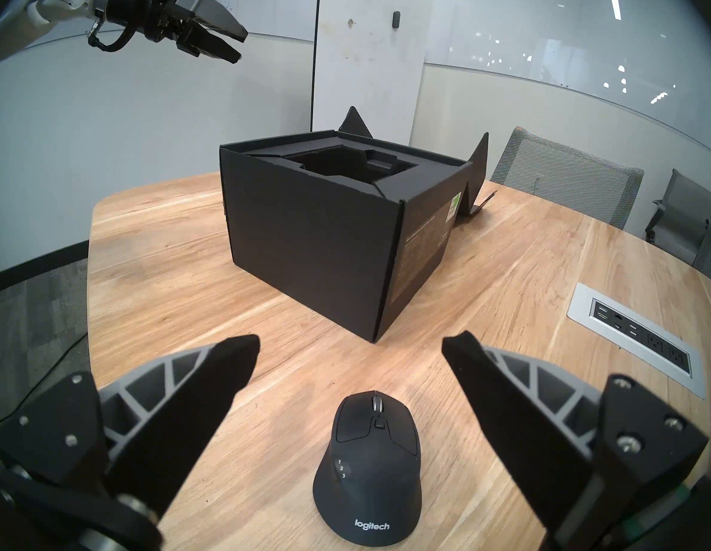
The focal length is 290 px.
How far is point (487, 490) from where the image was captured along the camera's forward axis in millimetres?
192

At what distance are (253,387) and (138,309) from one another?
6.70 inches

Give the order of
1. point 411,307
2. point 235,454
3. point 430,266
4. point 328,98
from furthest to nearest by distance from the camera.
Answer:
point 328,98, point 430,266, point 411,307, point 235,454

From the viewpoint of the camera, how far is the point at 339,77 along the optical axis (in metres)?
1.875

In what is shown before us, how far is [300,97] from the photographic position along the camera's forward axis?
6.646 feet

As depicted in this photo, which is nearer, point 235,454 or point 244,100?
point 235,454

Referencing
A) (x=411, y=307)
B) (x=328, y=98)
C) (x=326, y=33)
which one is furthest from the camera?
(x=328, y=98)

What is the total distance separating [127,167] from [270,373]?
1.871 metres

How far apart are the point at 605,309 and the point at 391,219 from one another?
1.308 feet

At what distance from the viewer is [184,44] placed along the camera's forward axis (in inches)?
12.16

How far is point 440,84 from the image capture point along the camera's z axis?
2.473m

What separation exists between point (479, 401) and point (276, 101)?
7.565ft

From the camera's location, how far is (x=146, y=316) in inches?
11.27

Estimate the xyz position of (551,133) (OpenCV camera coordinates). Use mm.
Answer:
(1540, -1100, 2027)

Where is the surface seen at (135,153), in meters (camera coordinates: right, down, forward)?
(-1.267, -0.697, 1.454)

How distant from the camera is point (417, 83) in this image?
2401mm

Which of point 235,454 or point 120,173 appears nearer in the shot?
point 235,454

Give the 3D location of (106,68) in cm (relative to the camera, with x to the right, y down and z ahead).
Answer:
(-128.5, -105.1, 111.5)

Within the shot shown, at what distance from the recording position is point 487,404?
0.082 meters

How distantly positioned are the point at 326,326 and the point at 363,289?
0.071 meters

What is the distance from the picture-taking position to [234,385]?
0.307 feet

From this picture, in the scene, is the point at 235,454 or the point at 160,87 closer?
the point at 235,454

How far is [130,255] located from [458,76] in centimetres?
289.9
